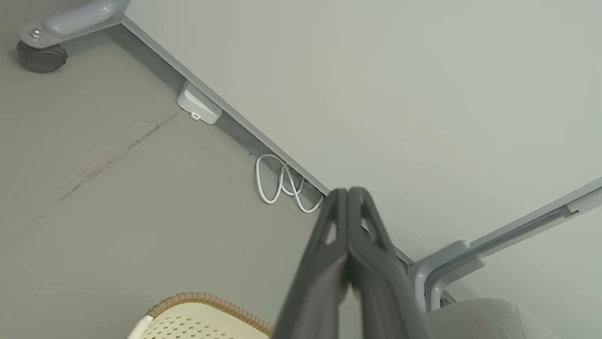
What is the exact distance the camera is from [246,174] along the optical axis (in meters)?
0.83

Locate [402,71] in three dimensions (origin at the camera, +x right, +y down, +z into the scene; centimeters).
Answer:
(19.8, -19.3, 65.6)

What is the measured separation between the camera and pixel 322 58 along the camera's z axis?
68.4cm

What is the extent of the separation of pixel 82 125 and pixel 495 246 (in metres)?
0.94

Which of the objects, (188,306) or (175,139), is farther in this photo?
(175,139)

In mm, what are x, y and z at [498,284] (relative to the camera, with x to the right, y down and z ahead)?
(570, 335, 916)

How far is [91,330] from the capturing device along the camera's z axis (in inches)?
18.82

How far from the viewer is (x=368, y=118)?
73.1 cm

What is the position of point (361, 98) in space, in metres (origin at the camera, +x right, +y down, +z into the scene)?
(0.126, -0.149, 0.709)

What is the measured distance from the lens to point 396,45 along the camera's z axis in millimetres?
632

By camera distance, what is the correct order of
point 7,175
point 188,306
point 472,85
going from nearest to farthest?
point 188,306 → point 7,175 → point 472,85

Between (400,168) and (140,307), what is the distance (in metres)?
0.56

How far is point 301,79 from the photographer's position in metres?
0.72

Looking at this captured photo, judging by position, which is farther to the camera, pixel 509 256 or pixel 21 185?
pixel 509 256

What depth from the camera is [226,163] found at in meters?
0.80

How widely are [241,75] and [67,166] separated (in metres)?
0.35

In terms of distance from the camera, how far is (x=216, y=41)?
72.0 centimetres

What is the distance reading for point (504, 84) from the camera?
0.62 m

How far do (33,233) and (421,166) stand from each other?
687 mm

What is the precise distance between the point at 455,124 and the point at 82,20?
0.73 meters

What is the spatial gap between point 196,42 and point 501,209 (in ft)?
2.56

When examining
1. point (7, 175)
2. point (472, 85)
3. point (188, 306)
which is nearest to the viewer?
point (188, 306)
